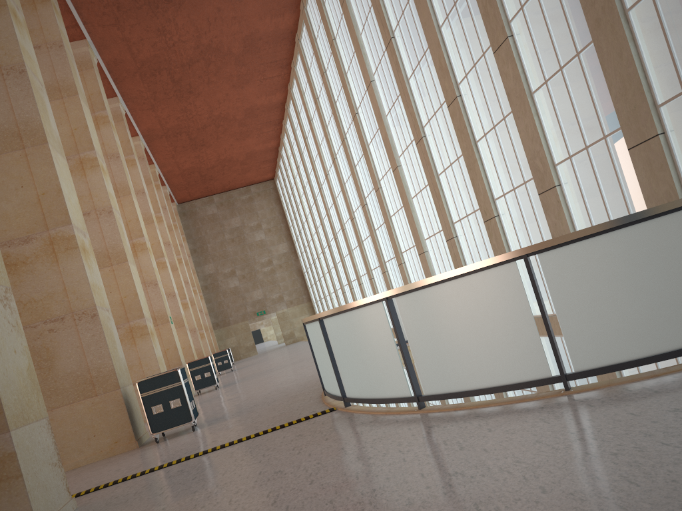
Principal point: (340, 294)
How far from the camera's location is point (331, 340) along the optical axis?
10311 mm

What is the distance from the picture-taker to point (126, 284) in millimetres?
20623

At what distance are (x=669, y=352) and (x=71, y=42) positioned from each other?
95.6ft

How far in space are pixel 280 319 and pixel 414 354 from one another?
54.2 metres

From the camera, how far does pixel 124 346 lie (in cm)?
2048

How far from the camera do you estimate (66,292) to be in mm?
14084

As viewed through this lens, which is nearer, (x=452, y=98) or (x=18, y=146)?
(x=18, y=146)

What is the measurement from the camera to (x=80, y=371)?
14.0m

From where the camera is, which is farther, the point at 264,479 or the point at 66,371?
the point at 66,371

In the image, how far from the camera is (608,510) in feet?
12.1

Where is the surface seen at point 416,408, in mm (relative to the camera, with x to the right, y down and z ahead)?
(1088, 1653, 8483)

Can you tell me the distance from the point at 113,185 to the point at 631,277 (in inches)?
998

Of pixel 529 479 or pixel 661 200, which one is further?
pixel 661 200

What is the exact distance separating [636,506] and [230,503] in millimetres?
4358

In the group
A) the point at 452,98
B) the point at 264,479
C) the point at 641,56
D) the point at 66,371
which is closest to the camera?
the point at 264,479

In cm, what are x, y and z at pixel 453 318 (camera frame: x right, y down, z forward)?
(146, 31, 763)

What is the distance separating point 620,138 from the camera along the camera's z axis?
10.8 meters

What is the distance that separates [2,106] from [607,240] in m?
14.0

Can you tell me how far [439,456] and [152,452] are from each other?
8481 mm

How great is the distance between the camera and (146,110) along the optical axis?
121 feet

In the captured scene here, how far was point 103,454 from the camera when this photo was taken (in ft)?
45.5

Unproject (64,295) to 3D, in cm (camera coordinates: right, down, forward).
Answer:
(-659, 2, 1408)

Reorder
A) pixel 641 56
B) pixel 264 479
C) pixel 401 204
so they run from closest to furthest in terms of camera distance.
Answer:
pixel 264 479 < pixel 641 56 < pixel 401 204
